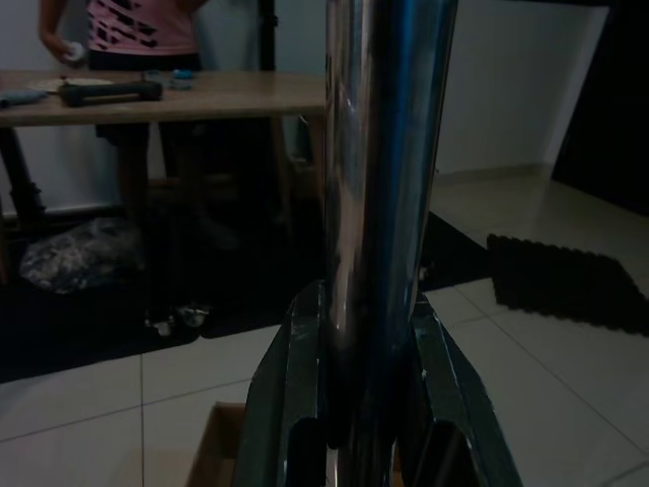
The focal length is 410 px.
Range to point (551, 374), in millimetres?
1097
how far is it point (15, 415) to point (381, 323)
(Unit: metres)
1.159
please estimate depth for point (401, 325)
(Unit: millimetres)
72
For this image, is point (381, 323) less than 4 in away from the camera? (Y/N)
Y
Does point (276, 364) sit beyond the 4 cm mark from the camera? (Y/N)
Y
